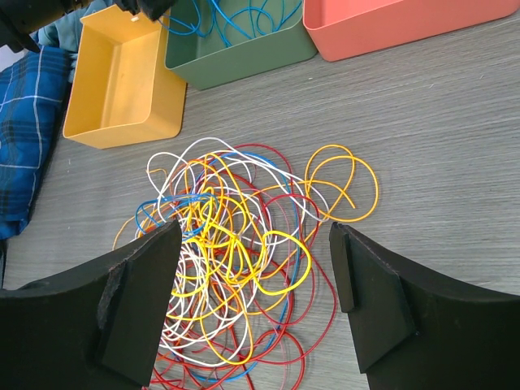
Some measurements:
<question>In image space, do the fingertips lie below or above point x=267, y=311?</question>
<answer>above</answer>
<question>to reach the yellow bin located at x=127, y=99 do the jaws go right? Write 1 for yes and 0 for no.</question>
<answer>0</answer>
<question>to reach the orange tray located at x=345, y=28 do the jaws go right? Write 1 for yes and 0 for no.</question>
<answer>1</answer>
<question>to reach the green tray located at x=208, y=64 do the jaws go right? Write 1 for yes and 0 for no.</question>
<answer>0</answer>
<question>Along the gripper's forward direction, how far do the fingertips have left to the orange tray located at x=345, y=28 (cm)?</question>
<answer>22.6 cm</answer>
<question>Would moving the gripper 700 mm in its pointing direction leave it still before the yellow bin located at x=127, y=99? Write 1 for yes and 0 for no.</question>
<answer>0</answer>
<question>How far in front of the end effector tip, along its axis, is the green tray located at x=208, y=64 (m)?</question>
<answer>0.272 m</answer>
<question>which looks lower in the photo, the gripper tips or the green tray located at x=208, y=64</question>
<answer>the gripper tips</answer>
